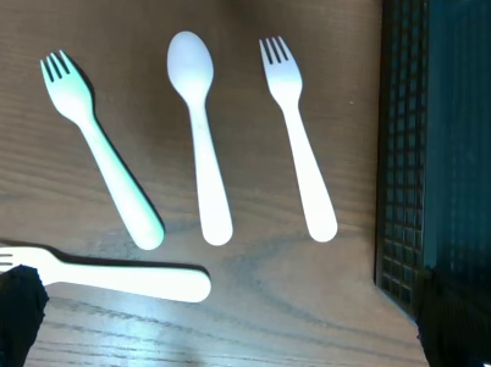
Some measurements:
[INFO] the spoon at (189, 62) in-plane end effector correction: Left by 25 millimetres; up by 0 millimetres.
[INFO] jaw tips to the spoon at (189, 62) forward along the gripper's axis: 219 millimetres.
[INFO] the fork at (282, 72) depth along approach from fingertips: 223 millimetres.
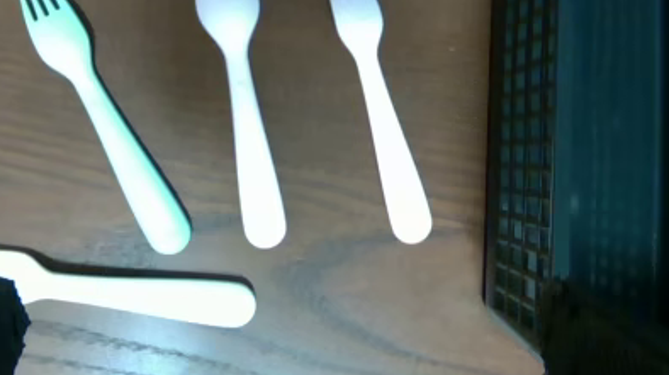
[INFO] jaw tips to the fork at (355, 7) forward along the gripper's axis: 223 millimetres.
